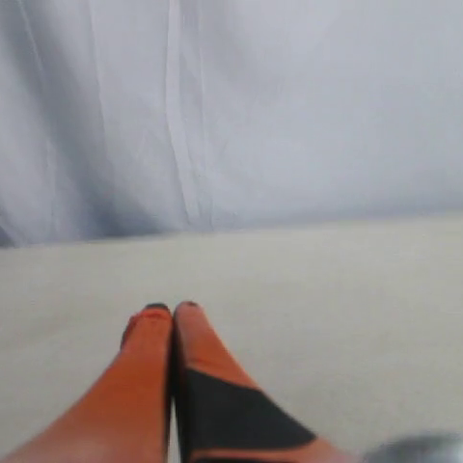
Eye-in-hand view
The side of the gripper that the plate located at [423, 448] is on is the right.
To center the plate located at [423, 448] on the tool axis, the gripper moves 18.8 cm right and 21.6 cm down.
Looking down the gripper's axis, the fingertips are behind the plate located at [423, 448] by 16.8 cm.
